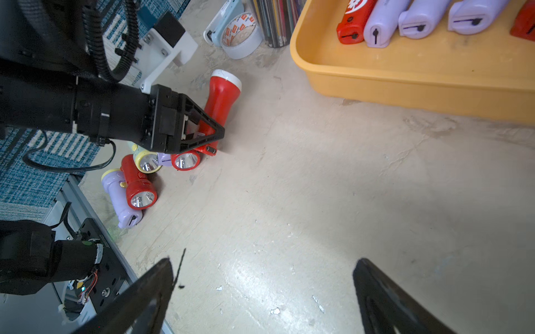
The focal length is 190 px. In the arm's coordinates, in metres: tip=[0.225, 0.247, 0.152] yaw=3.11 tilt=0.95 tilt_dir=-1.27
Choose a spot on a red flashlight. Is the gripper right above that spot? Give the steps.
Red flashlight: at (142, 196)
Spot straight below the gripper: (317, 263)
Gap right in the image ≈ -0.293 m
Gap up in the image ≈ 0.095 m
Image right, in the arm's axes = (cos(yaw), sin(yaw)) = (cos(3.11), sin(3.11)) = (-1.000, 0.032)
Image up, in the arm's axes = (-sin(yaw), cos(yaw)) = (-0.032, -1.000)
Move = gap right × image right + gap up × image up = -0.293 × (-1.000, 0.032) + 0.095 × (-0.032, -1.000) = (0.290, -0.104) m
New position = tip + move = (0.225, 0.247) + (0.290, -0.104) = (0.515, 0.143) m
Length of the move = √(0.290² + (-0.104)²) = 0.308 m
Lined up (within 0.02 m)? 0.308 ≥ 0.02, so no
